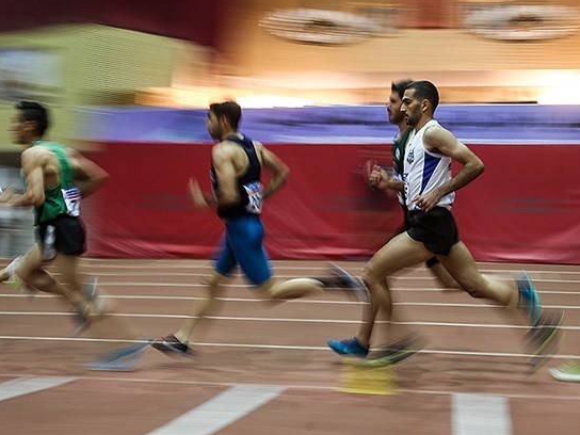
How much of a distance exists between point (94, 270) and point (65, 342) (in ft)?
21.2

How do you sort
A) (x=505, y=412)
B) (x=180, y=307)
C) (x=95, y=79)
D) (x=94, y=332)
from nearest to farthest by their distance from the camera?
(x=505, y=412) → (x=94, y=332) → (x=180, y=307) → (x=95, y=79)

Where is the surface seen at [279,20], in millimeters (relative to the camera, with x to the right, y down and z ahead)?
(-255, -5036, 20237)

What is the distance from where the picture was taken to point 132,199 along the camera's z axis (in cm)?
1494

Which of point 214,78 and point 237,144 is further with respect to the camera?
point 214,78

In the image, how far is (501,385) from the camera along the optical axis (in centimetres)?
506

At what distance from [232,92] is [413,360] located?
13.7 metres

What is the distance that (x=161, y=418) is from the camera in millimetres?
4179

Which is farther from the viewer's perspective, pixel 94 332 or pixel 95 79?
pixel 95 79

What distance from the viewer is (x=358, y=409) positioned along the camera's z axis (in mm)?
4371

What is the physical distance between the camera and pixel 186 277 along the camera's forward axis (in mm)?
12005

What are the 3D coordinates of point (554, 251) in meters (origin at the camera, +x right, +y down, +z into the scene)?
(4.55, 0.58, 13.35)

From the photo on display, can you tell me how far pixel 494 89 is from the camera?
681 inches

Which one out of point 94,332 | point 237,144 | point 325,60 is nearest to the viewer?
point 237,144

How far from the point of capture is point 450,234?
4.85 m

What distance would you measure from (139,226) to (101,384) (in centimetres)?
1000

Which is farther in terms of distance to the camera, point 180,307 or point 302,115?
point 302,115

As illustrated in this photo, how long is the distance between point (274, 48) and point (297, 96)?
6.08ft

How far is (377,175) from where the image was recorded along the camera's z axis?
4.93 metres

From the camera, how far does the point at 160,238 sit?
1483 centimetres

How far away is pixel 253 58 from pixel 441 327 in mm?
14177

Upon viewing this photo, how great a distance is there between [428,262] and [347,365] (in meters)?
0.91

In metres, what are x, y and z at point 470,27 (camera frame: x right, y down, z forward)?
(4.46, -4.70, 19.31)
